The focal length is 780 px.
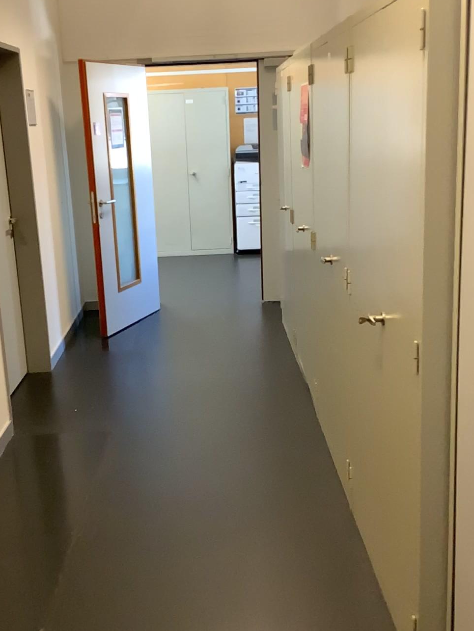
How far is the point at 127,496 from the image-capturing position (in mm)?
3399

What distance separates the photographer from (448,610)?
2.14 m

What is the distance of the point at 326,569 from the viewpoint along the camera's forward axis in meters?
2.81

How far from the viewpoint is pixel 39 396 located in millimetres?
4583

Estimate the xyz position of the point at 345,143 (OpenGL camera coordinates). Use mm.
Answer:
(397, 634, -2874)

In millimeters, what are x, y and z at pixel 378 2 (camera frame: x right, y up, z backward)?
(399, 883, -2211)

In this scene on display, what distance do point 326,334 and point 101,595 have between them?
5.01ft

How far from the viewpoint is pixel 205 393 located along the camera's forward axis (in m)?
4.64

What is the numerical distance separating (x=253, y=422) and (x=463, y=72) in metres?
2.74

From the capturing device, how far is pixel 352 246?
9.34ft

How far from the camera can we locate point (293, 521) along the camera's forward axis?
315 cm

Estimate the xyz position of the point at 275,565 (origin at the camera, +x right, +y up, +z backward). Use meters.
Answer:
(0.14, -0.90, -2.84)

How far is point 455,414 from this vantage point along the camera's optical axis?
1.91 metres

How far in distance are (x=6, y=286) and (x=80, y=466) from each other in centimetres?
124

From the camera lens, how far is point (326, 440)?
3.70 m
